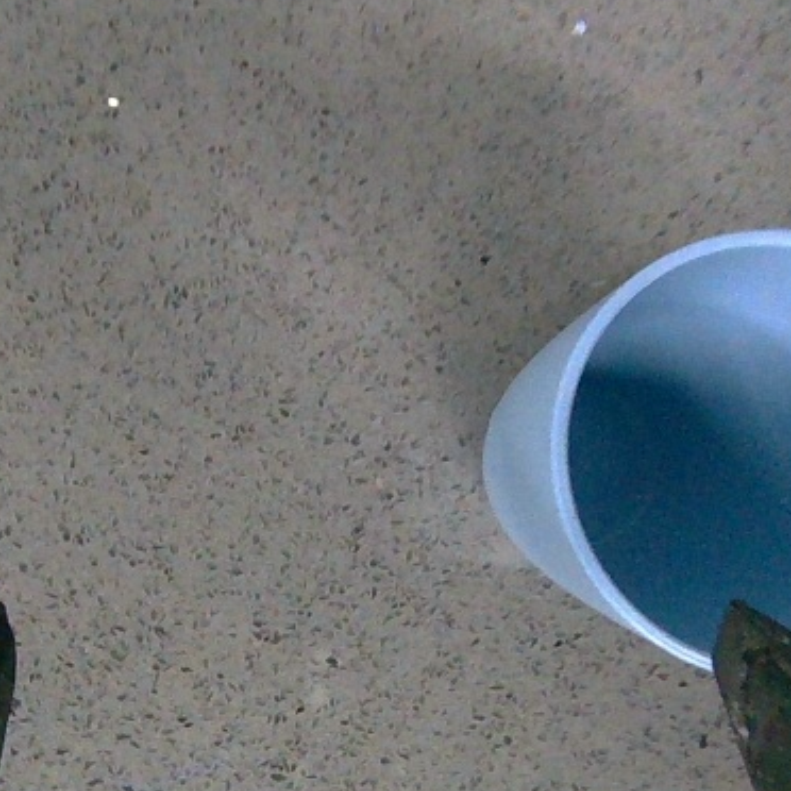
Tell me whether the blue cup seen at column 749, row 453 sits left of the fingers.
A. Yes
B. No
B
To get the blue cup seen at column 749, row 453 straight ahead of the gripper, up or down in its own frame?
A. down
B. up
A
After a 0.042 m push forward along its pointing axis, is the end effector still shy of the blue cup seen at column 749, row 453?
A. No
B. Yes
B
